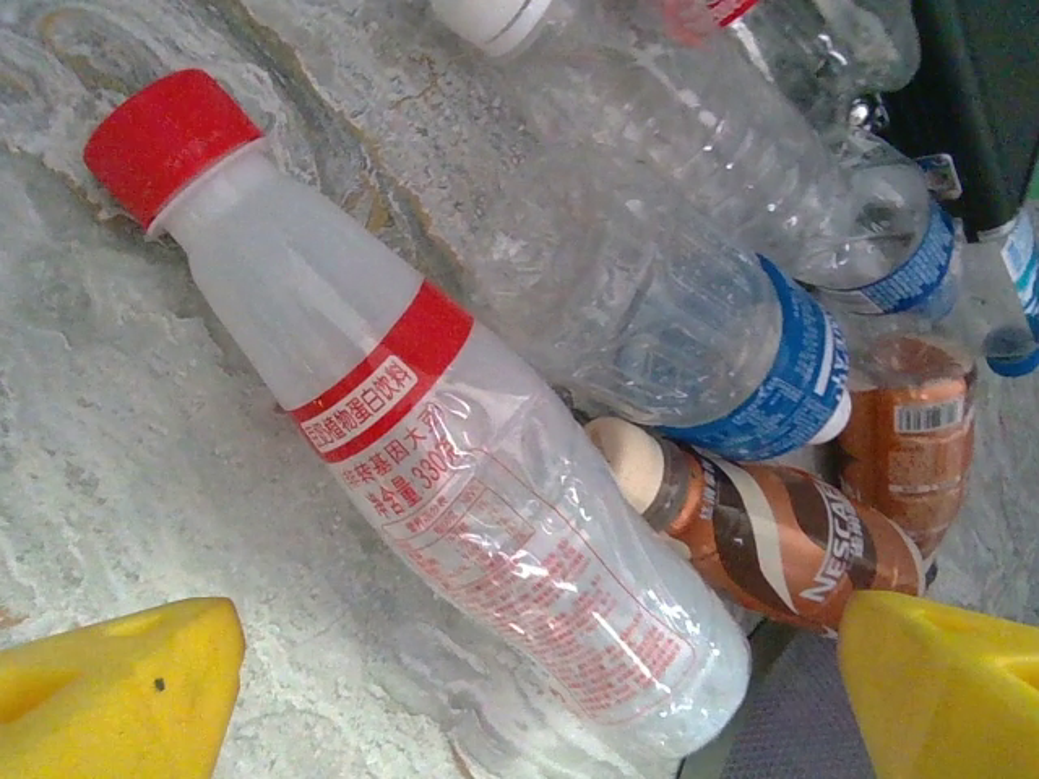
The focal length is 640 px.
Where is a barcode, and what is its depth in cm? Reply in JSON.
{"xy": [944, 414], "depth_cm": 27.7}
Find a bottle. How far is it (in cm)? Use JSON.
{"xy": [448, 445], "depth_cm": 13.5}
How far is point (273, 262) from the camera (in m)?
0.124
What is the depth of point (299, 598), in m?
0.164
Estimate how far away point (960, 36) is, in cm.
25.2
